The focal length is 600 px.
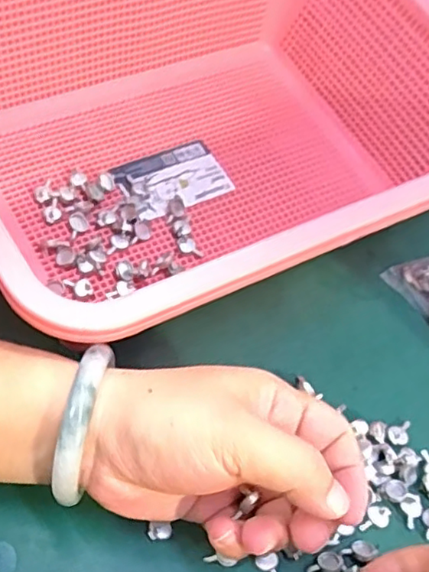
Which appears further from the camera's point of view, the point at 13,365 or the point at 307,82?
the point at 307,82

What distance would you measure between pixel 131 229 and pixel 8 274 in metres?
0.123

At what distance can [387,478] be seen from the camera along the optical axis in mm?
307

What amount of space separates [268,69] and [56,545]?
35.7 cm

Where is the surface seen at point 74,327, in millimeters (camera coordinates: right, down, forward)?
(-55, 17, 232)

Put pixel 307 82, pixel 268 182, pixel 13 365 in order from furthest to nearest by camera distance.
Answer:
1. pixel 307 82
2. pixel 268 182
3. pixel 13 365

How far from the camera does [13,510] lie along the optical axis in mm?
257

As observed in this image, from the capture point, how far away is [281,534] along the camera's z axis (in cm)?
23.1

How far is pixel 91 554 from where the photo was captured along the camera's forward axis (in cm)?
25.6

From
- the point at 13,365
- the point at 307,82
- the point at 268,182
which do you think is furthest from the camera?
the point at 307,82

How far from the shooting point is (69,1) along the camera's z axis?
1.218ft

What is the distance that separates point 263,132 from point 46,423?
0.282m

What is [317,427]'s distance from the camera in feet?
0.813

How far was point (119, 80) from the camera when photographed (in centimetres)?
42.3

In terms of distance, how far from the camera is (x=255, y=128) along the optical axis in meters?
0.440

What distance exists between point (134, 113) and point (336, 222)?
187 millimetres

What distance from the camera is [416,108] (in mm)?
417

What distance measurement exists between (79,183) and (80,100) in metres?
0.072

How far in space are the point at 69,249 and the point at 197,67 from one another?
0.182m

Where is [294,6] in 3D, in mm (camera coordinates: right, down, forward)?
(48, -183, 465)

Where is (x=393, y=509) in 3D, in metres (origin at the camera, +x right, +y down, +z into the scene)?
(0.088, 0.112, 0.301)

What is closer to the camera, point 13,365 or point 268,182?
point 13,365
